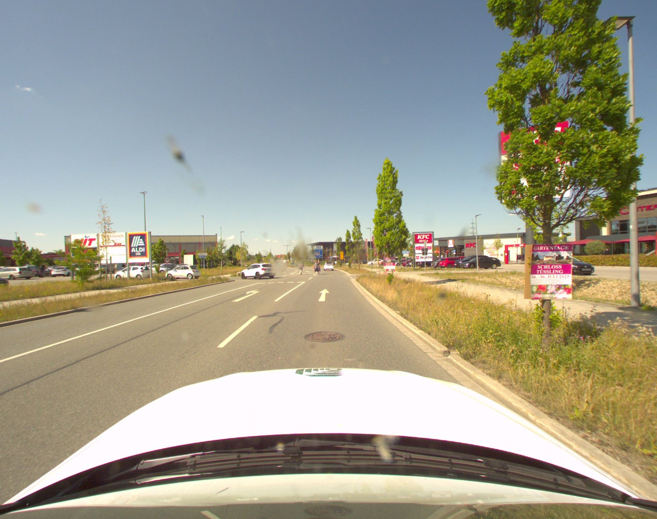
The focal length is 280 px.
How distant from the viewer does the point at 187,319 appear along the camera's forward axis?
301 inches

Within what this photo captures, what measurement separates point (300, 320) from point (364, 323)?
1.66 m

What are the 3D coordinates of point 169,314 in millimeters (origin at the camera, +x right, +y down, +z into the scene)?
(-4918, 1689, 8562)

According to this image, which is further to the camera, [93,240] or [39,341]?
[93,240]

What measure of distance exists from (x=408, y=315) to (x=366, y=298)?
13.5ft

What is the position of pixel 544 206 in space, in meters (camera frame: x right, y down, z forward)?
(3.17, -0.76, 4.36)

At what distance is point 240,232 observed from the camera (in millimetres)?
49535

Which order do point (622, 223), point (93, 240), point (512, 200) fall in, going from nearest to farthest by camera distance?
point (512, 200) → point (93, 240) → point (622, 223)

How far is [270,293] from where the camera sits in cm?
1372

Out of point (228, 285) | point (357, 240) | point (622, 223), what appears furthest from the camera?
point (622, 223)

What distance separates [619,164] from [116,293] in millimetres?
19548

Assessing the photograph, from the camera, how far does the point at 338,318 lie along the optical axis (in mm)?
7623

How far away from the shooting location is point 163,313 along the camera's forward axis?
8.70 m

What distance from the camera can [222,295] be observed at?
13.6m

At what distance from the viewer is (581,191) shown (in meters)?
4.53

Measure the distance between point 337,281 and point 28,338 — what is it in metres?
17.4

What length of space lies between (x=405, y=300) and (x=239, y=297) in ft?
23.7

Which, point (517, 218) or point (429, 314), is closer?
point (517, 218)

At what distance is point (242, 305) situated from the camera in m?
10.2

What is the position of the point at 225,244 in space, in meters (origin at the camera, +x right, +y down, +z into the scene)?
(-16.49, -2.34, 44.48)

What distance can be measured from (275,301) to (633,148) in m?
9.76

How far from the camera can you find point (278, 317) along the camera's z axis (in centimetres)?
767

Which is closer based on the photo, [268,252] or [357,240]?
[357,240]
